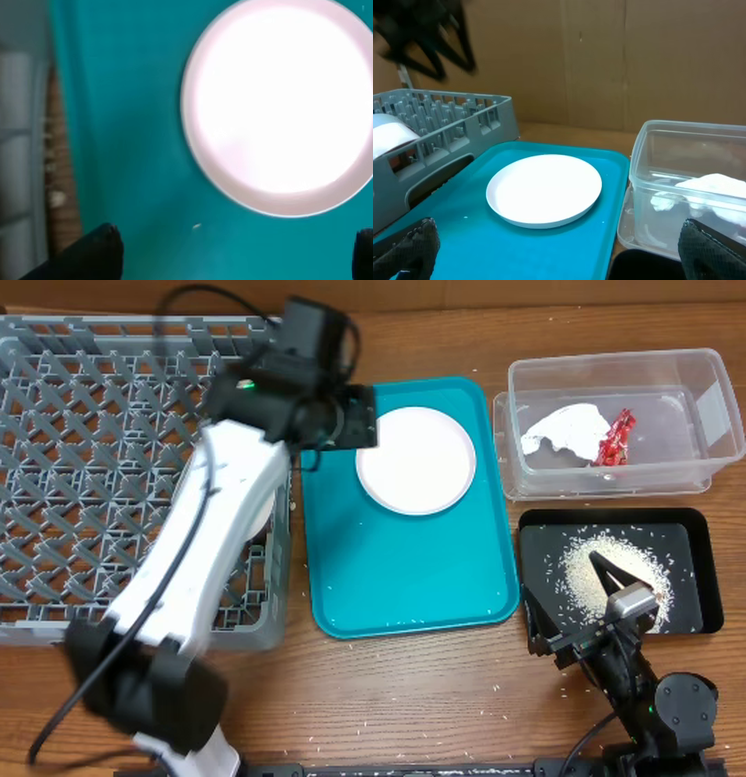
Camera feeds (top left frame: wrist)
How far away from the fingertips is the plate at [287, 101] in cm? Use a full sentence.
Answer:
The gap from the gripper tips to the plate at [287, 101] is around 22.0 centimeters.
State whether the rack at [12, 137] appears left or right of the gripper. Use a full sentence.
Answer:
For alignment with the rack at [12, 137], the direction of travel is left.
How far is it, along the gripper's heading, from the fingertips to the rack at [12, 137] in cm? Use a full sentence.
Answer:
Moving straight along its axis, the tool tip reaches the level of the rack at [12, 137] after 12.1 centimeters.
